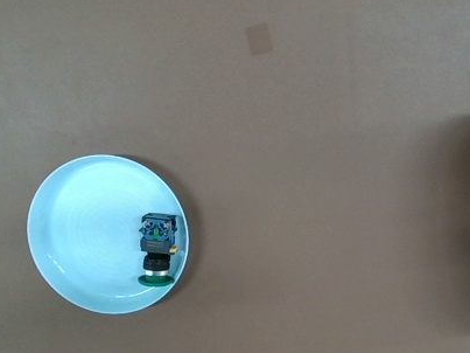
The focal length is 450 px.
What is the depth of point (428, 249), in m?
0.517
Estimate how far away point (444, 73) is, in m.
0.482
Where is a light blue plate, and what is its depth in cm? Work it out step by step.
Position in the image: (88, 207)
Edges: (28, 234), (188, 234)
Size in pixels = 188 - 28 = 160 px
True size ≈ 18.5 cm
Depth = focal length * true size / size in pixels = 450 * 18.5 / 160 = 52.0 cm
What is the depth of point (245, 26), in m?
0.482
